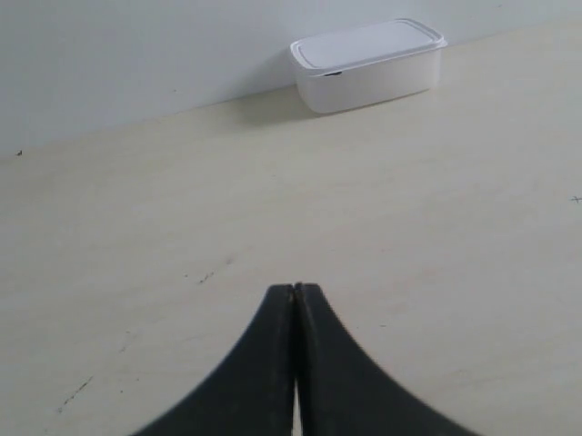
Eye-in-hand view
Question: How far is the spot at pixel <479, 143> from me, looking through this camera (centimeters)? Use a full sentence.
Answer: The spot at pixel <479, 143> sits 47.2cm from the camera.

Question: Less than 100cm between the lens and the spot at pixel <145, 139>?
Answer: Yes

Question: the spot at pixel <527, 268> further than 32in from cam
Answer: No

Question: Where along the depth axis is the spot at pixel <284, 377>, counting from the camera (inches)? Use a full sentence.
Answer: The spot at pixel <284, 377> lies at roughly 2.9in from the camera.

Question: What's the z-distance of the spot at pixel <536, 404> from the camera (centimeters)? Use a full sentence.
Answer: The range from the camera to the spot at pixel <536, 404> is 25.4cm.

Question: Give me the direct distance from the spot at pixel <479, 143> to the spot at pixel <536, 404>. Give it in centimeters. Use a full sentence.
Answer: The spot at pixel <479, 143> and the spot at pixel <536, 404> are 28.5cm apart.

